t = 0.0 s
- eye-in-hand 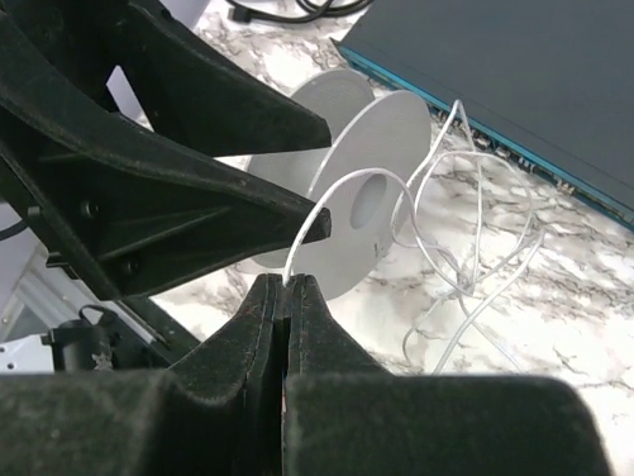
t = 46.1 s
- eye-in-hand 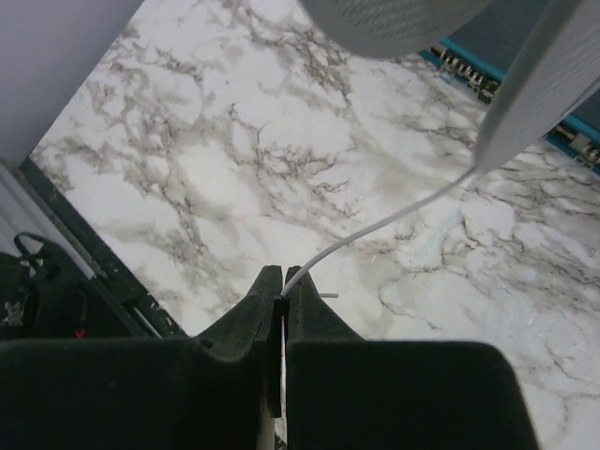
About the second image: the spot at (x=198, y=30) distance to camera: 0.47 metres
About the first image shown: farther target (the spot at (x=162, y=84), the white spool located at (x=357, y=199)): The white spool located at (x=357, y=199)
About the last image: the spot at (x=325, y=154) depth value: 0.37 metres
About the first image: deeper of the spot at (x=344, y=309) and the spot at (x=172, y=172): The spot at (x=344, y=309)
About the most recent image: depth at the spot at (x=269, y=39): 0.43 metres
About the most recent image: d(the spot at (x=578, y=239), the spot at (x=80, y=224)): 0.52 metres
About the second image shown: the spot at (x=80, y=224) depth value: 0.46 metres
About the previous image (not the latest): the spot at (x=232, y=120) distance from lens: 0.21 metres
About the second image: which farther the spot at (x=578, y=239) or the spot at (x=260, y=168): The spot at (x=260, y=168)
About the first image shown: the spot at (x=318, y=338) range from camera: 0.09 metres
